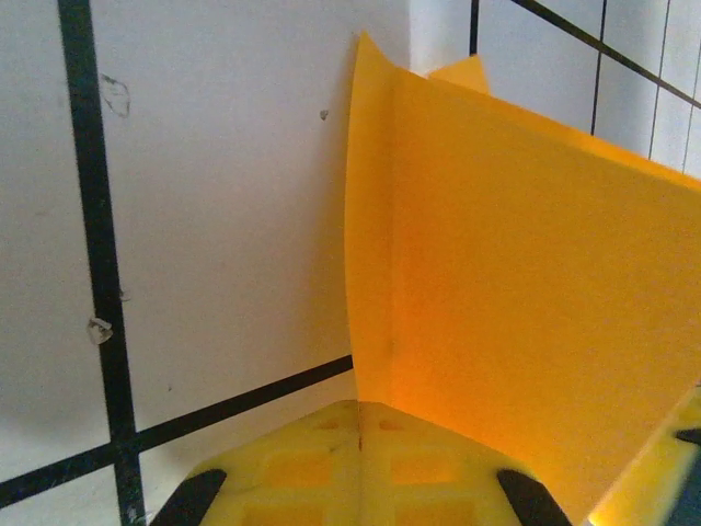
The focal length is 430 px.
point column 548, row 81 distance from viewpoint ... 15.6 cm
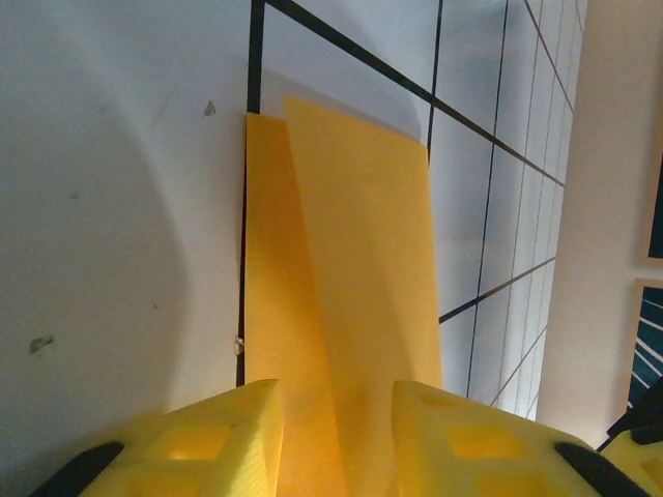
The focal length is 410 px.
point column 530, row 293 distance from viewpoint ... 43.6 cm
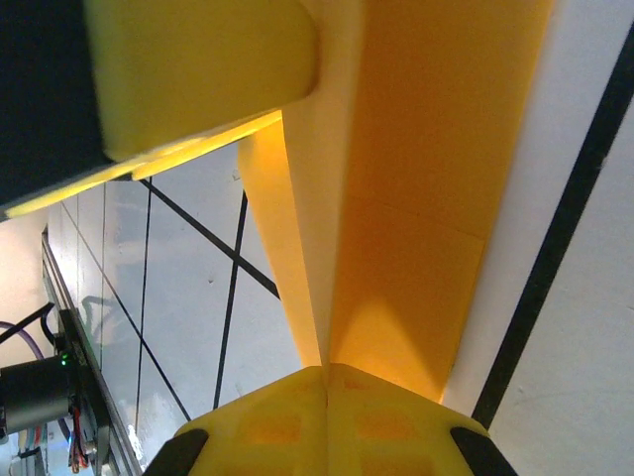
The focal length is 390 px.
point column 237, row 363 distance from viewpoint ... 15.5 cm
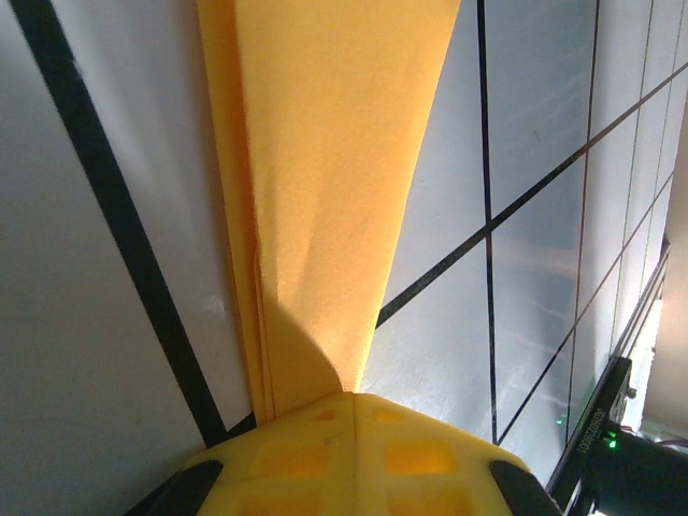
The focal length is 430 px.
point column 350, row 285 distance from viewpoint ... 8.8 cm
